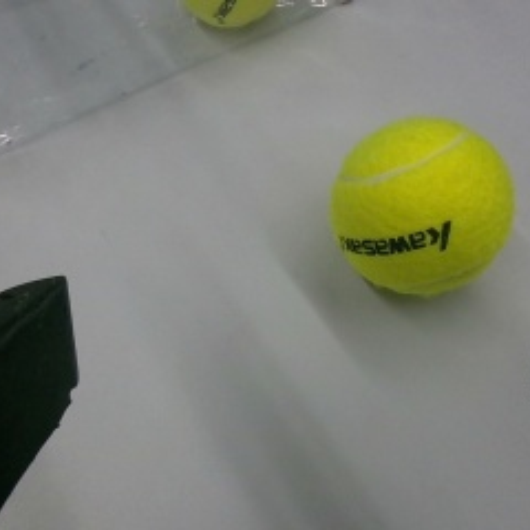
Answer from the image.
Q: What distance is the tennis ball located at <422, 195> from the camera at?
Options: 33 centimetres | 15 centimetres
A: 15 centimetres
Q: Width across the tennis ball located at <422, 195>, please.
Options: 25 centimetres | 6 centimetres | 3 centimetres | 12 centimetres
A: 6 centimetres
